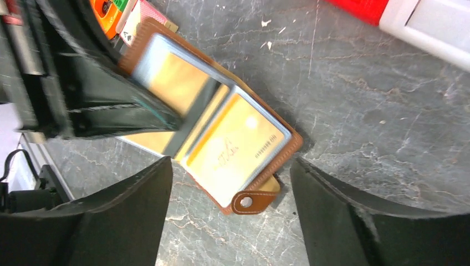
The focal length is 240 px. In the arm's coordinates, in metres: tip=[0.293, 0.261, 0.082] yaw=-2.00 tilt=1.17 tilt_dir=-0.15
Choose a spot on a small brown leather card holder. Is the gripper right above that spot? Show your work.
Small brown leather card holder: pixel (251, 199)
Going straight down, the gripper lands at: (266, 165)
Error right in the image ≈ -0.010 m
Error up in the image ≈ -0.027 m
Image right, in the arm's axes = (cos(yaw), sin(yaw)) = (cos(-2.00), sin(-2.00)) = (-0.416, -0.909)
Image up, in the arm's axes = (-sin(yaw), cos(yaw)) = (0.909, -0.416)
Move = error right × image right + error up × image up = -0.010 × (-0.416, -0.909) + (-0.027) × (0.909, -0.416) = (-0.020, 0.020) m
Goal = tip + move = (0.293, 0.261) + (-0.020, 0.020) = (0.273, 0.281) m
Distance to move = √((-0.020)² + 0.020²) = 0.028 m
Lined up (within 0.02 m)? 0.028 ≥ 0.02, so no
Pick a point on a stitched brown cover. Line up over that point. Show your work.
Stitched brown cover: pixel (151, 27)
Going straight down, the gripper lands at: (266, 165)
Error right in the image ≈ -0.046 m
Error up in the image ≈ 0.091 m
Image right, in the arm's axes = (cos(yaw), sin(yaw)) = (cos(-2.00), sin(-2.00)) = (-0.416, -0.909)
Image up, in the arm's axes = (-sin(yaw), cos(yaw)) = (0.909, -0.416)
Move = error right × image right + error up × image up = -0.046 × (-0.416, -0.909) + 0.091 × (0.909, -0.416) = (0.102, 0.004) m
Goal = tip + move = (0.293, 0.261) + (0.102, 0.004) = (0.395, 0.265) m
Distance to move = √(0.102² + 0.004²) = 0.102 m
Lined up before the move (within 0.02 m)? 0.102 ≥ 0.02, so no
